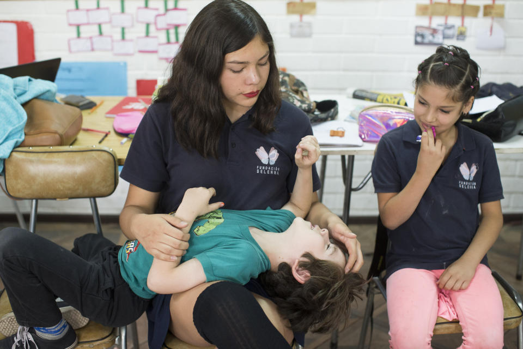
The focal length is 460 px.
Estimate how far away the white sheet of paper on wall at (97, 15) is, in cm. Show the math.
Opposite edges: (88, 16), (110, 16)
Real size ≈ 13.8 cm
Apparent size = 110 − 88 = 22 px
Depth = focal length × real size ÷ apparent size = 460 × 13.8 ÷ 22 = 288.5 cm
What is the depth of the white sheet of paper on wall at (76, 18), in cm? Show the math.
Opposite edges: (66, 17), (88, 17)
Real size ≈ 13.2 cm
Apparent size = 88 − 66 = 22 px
Depth = focal length × real size ÷ apparent size = 460 × 13.2 ÷ 22 = 276.0 cm
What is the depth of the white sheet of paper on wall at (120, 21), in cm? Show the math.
Opposite edges: (111, 20), (133, 20)
Real size ≈ 13.6 cm
Apparent size = 133 − 111 = 22 px
Depth = focal length × real size ÷ apparent size = 460 × 13.6 ÷ 22 = 284.4 cm
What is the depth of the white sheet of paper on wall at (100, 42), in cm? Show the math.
Opposite edges: (91, 43), (112, 43)
Real size ≈ 12.9 cm
Apparent size = 112 − 91 = 21 px
Depth = focal length × real size ÷ apparent size = 460 × 12.9 ÷ 21 = 282.6 cm
